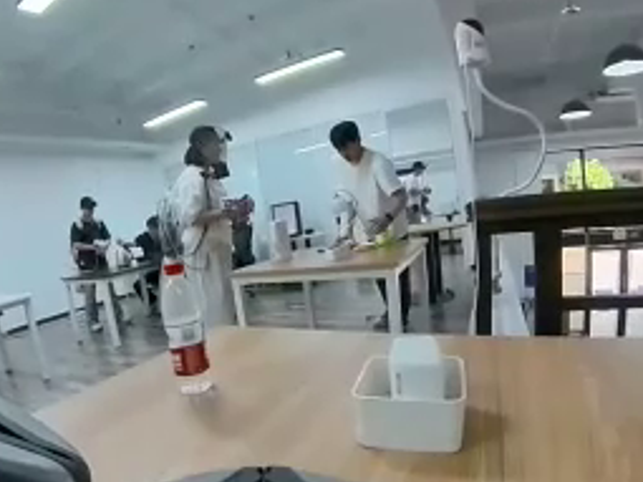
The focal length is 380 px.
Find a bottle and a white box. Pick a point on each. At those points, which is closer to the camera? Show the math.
Bottle: pixel (177, 299), depth ≈ 61.3 cm
White box: pixel (384, 422), depth ≈ 40.2 cm
Compare the depths: 40.2 < 61.3
Answer: white box
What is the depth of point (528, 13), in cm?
345.7
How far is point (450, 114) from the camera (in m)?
4.33
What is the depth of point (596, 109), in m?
4.21
